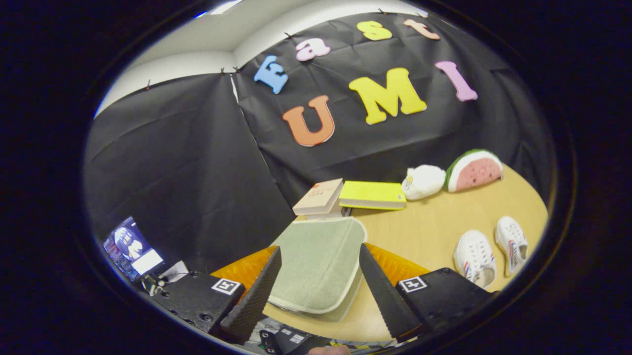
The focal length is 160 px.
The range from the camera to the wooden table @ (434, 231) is 35.2 centimetres.
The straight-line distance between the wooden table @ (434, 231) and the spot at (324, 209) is 40.0 centimetres.
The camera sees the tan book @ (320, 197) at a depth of 63.8 centimetres.
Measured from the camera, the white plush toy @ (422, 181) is 50.7 centimetres away.
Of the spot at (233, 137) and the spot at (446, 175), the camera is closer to the spot at (446, 175).
